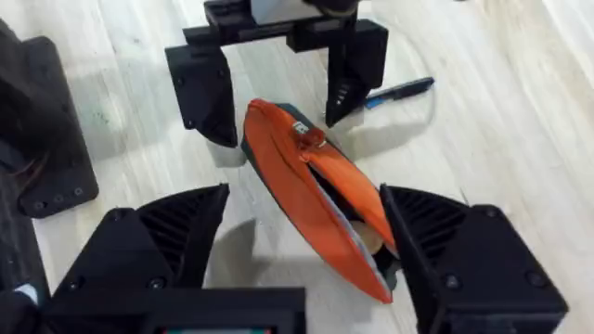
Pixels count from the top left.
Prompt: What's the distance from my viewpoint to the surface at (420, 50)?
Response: About 0.432 meters.

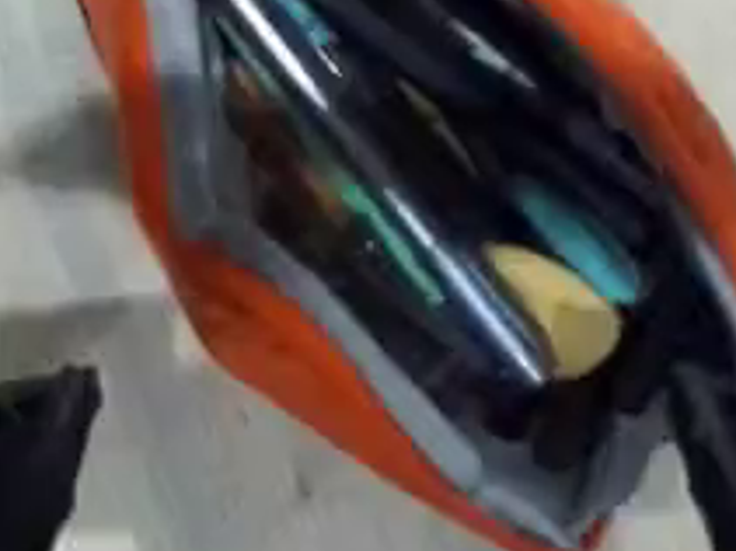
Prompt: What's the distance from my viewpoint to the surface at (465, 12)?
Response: About 0.299 meters.

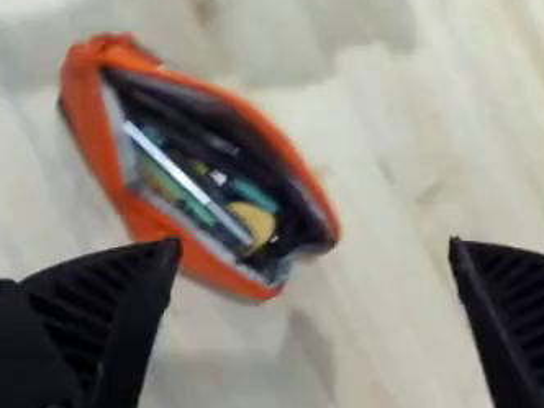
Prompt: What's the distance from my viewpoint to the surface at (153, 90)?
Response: About 0.389 meters.

